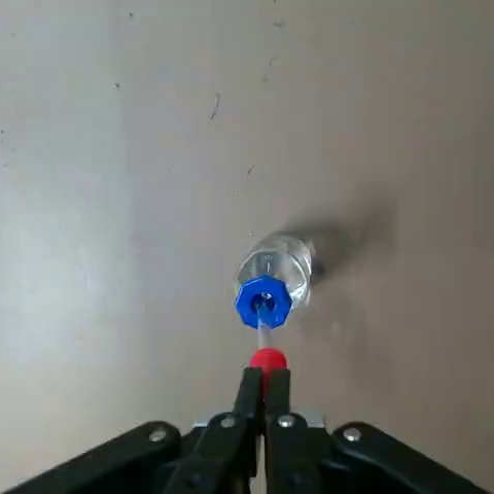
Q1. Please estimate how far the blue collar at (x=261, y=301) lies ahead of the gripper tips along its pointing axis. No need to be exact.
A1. 11cm.

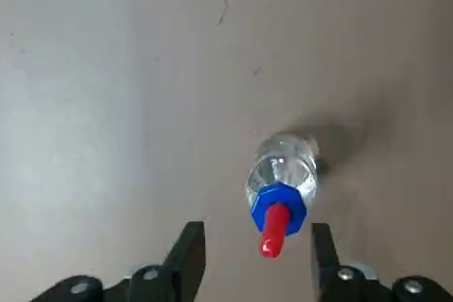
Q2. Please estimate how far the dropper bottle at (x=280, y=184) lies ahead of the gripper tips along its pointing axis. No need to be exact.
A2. 9cm.

